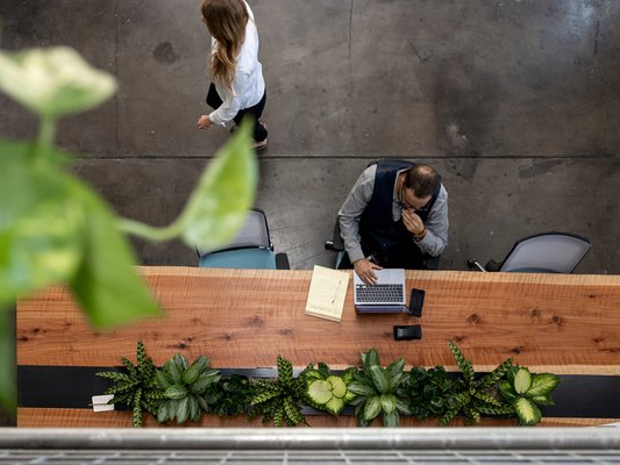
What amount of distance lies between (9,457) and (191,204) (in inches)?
37.2

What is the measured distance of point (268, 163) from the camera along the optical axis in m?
4.06

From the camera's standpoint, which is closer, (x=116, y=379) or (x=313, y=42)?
(x=116, y=379)

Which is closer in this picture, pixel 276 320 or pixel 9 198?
pixel 9 198

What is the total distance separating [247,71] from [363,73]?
4.46 feet

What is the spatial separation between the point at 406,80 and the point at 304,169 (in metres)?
0.98

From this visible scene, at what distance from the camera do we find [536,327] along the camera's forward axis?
119 inches

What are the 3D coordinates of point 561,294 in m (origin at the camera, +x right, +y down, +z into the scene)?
(1.33, 0.33, 3.04)

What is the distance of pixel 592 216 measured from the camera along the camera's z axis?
408cm

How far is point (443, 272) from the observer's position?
3.03 metres

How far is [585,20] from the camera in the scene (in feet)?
13.7

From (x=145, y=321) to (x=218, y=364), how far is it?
0.43 meters

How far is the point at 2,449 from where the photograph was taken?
121cm

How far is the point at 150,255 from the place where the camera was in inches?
156

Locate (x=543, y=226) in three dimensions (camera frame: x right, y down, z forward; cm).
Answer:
(165, -5, 407)

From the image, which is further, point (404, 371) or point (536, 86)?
point (536, 86)

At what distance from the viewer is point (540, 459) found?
4.05 feet

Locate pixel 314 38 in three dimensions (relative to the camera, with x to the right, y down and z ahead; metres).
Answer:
(0.03, -1.39, 4.09)

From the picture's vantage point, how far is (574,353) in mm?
3021

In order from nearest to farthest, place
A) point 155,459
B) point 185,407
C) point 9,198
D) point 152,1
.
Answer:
point 9,198
point 155,459
point 185,407
point 152,1

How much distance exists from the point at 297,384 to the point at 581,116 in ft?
9.35

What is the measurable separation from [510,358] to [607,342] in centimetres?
55

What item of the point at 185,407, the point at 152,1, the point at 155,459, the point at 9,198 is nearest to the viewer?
the point at 9,198
